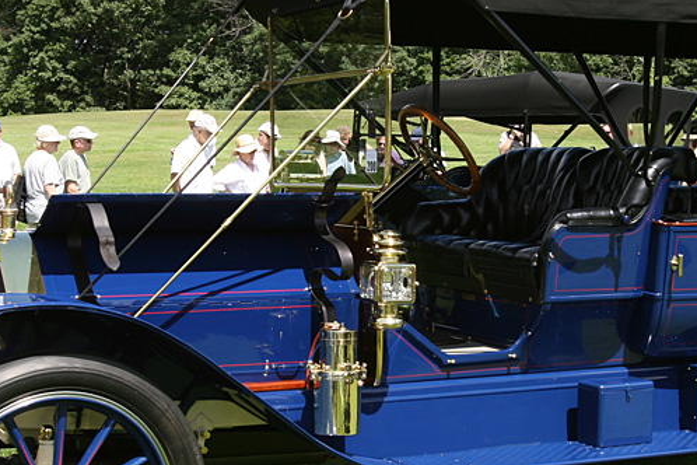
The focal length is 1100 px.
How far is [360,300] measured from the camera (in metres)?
3.85

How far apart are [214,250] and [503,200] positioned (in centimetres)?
216

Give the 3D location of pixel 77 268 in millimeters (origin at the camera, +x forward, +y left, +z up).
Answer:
(3588, 863, -116)

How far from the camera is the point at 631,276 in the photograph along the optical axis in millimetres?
4164

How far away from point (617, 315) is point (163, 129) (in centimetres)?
2731

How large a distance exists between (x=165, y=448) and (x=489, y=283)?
1.72m

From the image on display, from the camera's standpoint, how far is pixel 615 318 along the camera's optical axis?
423 centimetres

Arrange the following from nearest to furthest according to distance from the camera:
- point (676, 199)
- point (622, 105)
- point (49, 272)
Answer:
point (49, 272) → point (676, 199) → point (622, 105)

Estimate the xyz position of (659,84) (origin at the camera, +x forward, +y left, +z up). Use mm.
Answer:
(4115, -1173, 556)

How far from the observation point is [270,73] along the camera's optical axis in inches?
198

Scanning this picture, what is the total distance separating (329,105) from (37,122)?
28619 millimetres

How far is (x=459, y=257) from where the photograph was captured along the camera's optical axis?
4.72m

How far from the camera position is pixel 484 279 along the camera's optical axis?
457 centimetres

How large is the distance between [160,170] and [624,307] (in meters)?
18.4

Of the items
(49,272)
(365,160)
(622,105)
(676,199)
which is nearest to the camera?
(49,272)

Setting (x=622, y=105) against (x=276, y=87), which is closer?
(x=276, y=87)

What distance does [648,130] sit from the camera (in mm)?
4196

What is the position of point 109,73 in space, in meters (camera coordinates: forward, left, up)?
(43.03, 9.07, 6.04)

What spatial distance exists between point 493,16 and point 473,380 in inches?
51.1

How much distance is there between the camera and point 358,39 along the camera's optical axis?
4.73 meters

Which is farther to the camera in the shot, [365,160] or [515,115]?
[515,115]

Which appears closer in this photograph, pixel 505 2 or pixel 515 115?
pixel 505 2

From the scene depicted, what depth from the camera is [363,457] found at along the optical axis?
3751 mm
